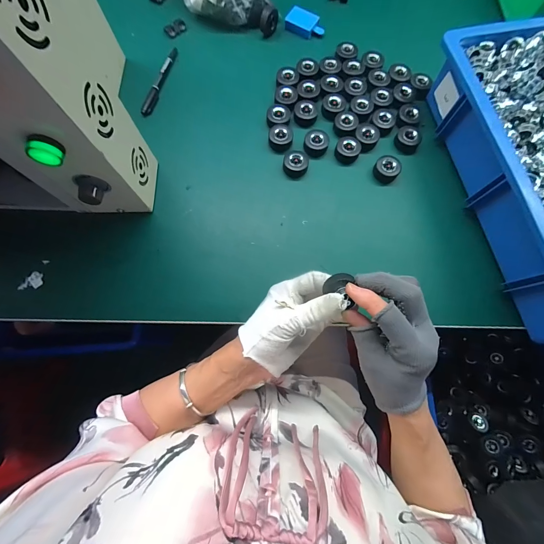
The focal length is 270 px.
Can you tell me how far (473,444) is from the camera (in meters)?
0.513

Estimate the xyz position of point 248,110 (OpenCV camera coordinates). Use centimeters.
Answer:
(-4.1, -28.5, 48.1)

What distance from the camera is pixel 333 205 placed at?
1.339ft

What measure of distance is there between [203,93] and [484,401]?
78.3 centimetres

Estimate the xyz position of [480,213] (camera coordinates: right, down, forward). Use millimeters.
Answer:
(294, -82, 384)

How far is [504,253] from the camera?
1.185 ft

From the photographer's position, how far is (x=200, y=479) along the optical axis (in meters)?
0.232

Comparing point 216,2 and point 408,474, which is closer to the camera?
point 408,474

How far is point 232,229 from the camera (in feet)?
1.303

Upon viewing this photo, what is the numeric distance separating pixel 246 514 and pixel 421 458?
21.5 centimetres

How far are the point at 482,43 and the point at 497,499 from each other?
728 mm

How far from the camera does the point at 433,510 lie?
12.36 inches

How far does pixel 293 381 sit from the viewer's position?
0.458 m

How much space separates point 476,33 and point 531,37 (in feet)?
0.224

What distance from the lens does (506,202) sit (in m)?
0.335

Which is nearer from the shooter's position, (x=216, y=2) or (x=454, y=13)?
(x=216, y=2)

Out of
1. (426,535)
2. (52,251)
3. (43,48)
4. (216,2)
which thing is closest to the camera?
(43,48)

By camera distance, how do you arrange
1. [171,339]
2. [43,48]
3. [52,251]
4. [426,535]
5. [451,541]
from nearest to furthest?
[43,48], [426,535], [451,541], [52,251], [171,339]

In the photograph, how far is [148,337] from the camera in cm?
80.8

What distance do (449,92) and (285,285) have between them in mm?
382

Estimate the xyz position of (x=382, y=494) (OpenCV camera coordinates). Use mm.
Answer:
(117, 235, 287)

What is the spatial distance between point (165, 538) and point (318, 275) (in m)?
0.248

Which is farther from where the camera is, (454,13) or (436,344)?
(454,13)
